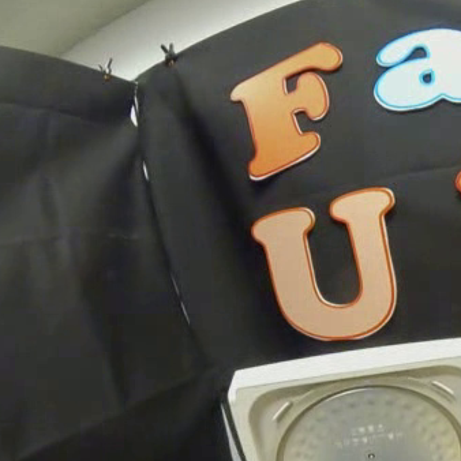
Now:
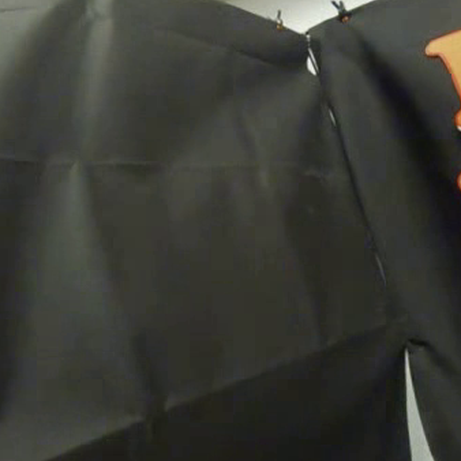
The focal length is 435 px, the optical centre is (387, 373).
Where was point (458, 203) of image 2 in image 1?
[254, 253]
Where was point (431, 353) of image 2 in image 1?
hidden
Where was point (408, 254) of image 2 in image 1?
[210, 305]
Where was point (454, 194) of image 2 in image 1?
[250, 243]
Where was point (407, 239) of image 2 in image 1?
[207, 290]
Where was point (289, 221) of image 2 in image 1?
[88, 286]
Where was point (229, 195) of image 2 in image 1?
[30, 268]
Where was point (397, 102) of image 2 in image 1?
[204, 151]
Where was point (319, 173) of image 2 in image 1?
[123, 232]
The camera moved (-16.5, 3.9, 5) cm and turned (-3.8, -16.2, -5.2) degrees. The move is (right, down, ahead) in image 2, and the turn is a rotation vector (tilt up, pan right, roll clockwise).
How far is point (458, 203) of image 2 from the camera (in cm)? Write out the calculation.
In image 1: (254, 253)
Lens distortion: too large to triangulate
Depth by eye ≈ 88.6 cm
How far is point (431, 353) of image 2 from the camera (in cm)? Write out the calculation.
In image 1: hidden, so can't triangulate
Depth by eye ≈ 104.8 cm
